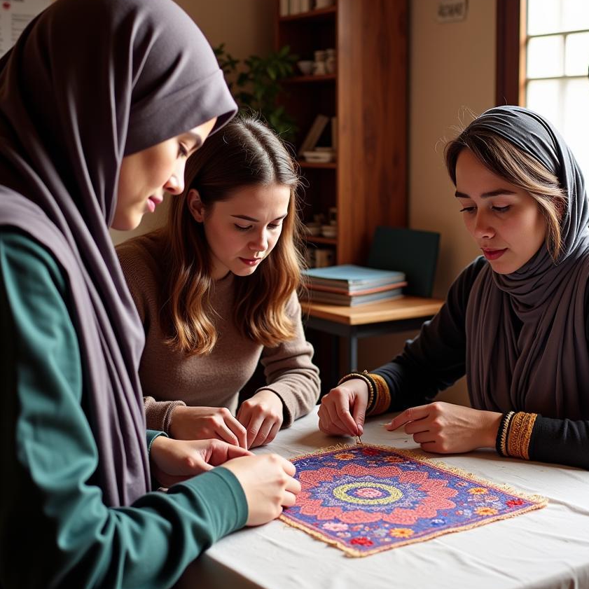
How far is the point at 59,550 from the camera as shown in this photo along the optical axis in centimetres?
90

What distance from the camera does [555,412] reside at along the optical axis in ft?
5.45

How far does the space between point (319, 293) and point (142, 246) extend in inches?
69.0

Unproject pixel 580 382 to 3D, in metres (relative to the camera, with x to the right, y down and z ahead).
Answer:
(0.54, 0.17, 1.63)

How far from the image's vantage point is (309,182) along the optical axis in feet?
13.9

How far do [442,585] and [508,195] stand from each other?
2.79 ft

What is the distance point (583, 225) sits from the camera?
5.62 feet

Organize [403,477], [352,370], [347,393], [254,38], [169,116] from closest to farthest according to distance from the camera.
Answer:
[169,116], [403,477], [347,393], [352,370], [254,38]

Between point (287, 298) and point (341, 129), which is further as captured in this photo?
point (341, 129)

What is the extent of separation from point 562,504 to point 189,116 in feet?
2.62

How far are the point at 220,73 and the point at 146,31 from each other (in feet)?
0.63

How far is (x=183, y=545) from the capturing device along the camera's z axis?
103cm

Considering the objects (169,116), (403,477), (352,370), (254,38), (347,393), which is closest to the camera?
(169,116)

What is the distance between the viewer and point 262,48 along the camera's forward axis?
424 cm

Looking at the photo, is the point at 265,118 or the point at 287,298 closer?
the point at 287,298

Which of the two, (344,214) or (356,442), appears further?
(344,214)

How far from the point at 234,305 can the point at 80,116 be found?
913 mm

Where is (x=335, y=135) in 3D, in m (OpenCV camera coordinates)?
(0.18, -0.70, 3.75)

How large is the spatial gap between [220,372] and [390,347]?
2.26 m

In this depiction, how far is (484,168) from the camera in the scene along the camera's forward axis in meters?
1.66

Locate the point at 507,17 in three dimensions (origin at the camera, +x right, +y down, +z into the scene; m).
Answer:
(0.83, -1.08, 3.33)

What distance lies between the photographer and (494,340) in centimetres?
180

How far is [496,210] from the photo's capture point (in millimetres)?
1677
